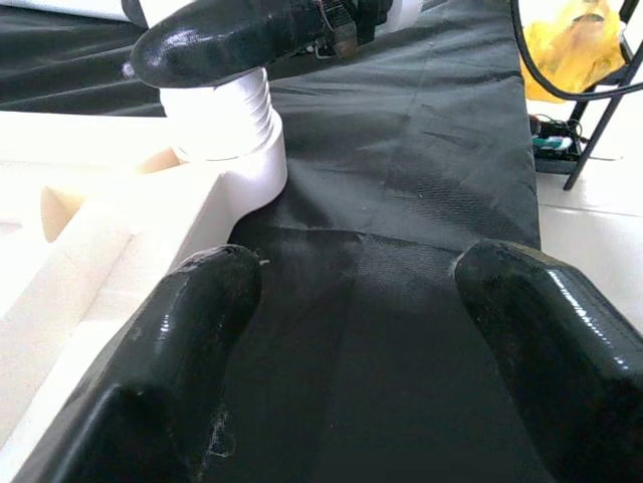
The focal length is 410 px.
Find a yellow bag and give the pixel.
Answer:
(574, 44)

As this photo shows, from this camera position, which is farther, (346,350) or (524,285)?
(346,350)

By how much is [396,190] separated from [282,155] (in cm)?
7.0

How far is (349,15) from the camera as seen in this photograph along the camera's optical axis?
15.2 centimetres

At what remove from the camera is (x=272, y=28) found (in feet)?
0.464

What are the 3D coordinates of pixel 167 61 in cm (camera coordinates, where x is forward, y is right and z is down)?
(13.8, -5.4, -6.1)

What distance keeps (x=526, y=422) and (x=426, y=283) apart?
124 millimetres

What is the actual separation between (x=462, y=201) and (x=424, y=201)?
0.021 metres

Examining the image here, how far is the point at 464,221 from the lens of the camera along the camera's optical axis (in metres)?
0.220

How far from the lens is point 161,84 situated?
0.484 feet

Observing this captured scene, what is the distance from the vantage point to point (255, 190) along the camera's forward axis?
0.749 feet

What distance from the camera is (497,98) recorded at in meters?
0.292

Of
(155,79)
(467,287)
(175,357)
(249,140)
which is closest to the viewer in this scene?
(175,357)

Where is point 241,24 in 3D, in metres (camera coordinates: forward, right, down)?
(0.137, -0.029, -0.074)

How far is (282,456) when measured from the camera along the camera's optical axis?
152mm

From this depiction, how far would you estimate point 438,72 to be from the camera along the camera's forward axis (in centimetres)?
32.2

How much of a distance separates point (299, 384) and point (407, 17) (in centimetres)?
16.8
